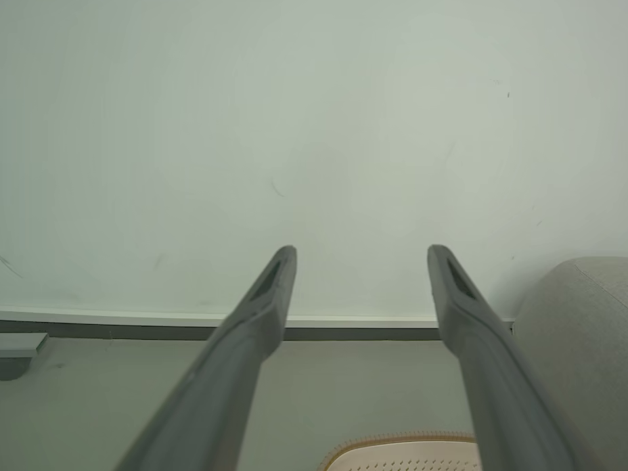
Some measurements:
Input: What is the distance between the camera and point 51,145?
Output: 52.2 centimeters
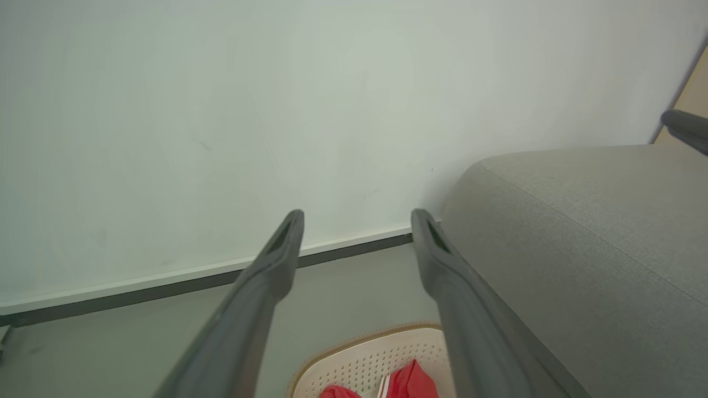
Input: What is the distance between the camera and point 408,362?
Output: 49.5 centimeters
